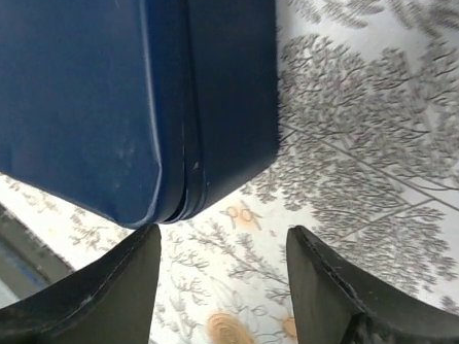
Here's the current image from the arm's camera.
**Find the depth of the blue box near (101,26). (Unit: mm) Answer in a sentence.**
Seen from the camera, the blue box near (101,26) lies at a depth of 144 millimetres.

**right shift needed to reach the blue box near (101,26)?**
No.

